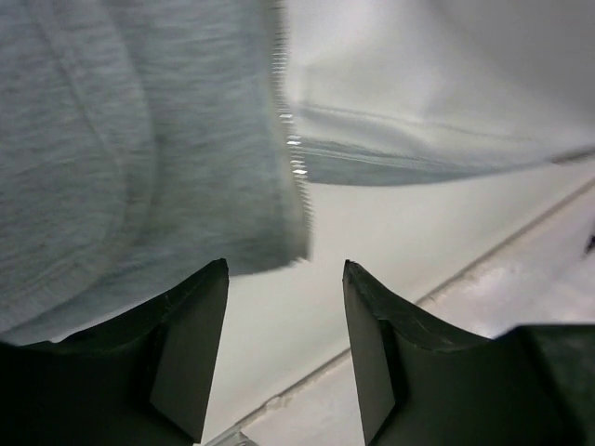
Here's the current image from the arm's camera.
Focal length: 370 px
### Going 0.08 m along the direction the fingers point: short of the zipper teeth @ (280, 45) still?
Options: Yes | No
No

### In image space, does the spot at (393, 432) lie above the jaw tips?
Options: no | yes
no

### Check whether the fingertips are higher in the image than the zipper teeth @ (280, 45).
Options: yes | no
no

